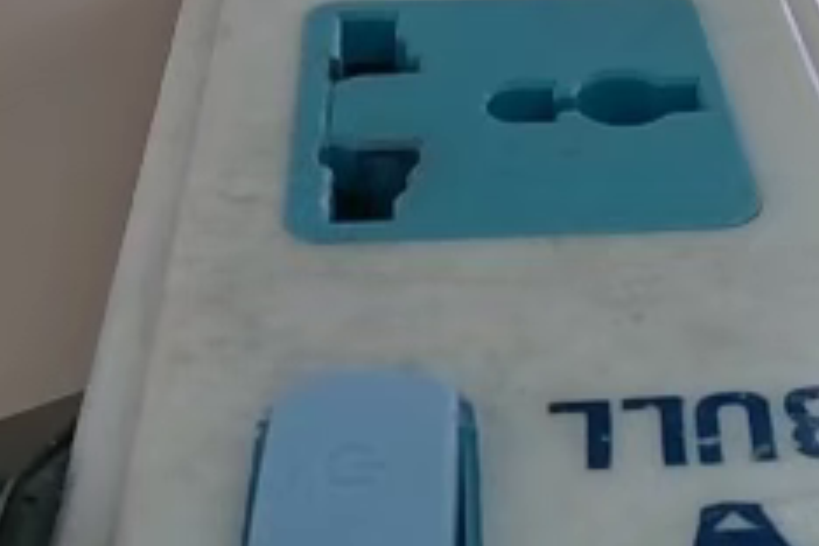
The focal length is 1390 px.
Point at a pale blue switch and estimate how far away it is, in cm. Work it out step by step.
Pixel: (358, 512)
Edges: (246, 519), (470, 519)
Size in pixels = 470 − 246 = 224 px
Actual size ≈ 1.1 cm
Distance = focal length × actual size ÷ size in pixels = 1390 × 1.1 ÷ 224 = 6.8 cm
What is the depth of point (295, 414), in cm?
7.6
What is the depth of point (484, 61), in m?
0.109
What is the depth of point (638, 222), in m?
0.092
